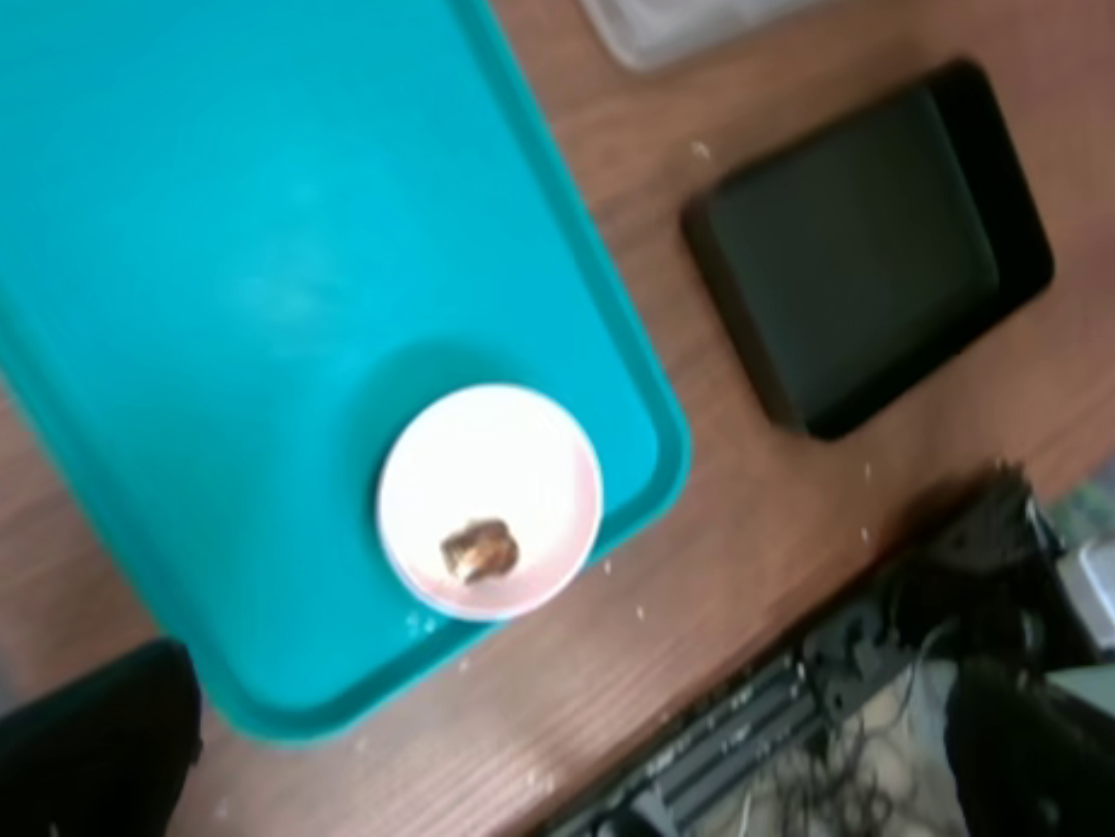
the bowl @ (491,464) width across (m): 0.12
